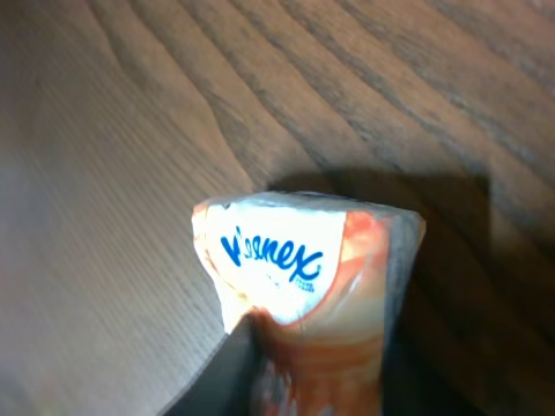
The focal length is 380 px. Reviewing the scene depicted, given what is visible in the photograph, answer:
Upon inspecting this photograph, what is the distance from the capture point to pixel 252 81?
115 mm

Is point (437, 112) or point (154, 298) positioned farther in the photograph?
point (154, 298)

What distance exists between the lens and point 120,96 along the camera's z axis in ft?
0.505

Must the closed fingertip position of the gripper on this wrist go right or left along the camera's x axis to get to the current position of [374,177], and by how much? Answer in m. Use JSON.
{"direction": "right", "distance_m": 0.017}

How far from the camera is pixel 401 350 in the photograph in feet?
0.225

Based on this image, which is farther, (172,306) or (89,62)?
(89,62)

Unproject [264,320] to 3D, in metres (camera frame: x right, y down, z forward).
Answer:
(-0.003, 0.023, 0.078)

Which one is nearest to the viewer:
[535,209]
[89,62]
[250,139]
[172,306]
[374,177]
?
[535,209]

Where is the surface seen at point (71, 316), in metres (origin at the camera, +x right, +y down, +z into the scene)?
(-0.098, 0.052, 0.187)

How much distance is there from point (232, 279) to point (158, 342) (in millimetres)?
81

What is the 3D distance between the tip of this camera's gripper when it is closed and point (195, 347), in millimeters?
58

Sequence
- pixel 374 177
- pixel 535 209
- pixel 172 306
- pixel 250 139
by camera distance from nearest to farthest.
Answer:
pixel 535 209, pixel 374 177, pixel 250 139, pixel 172 306

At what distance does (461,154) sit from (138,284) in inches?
5.07

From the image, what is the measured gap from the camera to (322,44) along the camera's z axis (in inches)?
3.98

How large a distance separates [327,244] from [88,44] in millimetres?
151

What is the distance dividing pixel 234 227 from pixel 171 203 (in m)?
0.062

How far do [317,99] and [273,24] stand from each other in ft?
0.091

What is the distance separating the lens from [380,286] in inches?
2.71

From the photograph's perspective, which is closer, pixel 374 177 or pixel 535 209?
pixel 535 209

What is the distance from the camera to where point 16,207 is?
212 millimetres

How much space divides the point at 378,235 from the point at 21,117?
20.8 cm

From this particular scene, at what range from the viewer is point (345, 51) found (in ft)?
0.319

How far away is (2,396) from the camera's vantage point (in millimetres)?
238

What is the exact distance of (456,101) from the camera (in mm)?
82

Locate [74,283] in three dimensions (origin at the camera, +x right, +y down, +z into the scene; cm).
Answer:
(-9.4, 3.5, 18.3)

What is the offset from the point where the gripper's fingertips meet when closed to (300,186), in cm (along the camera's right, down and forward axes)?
(-0.1, -4.1, 1.3)

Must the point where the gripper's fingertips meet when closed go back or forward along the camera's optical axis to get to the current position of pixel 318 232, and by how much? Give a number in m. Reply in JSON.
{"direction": "back", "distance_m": 0.023}
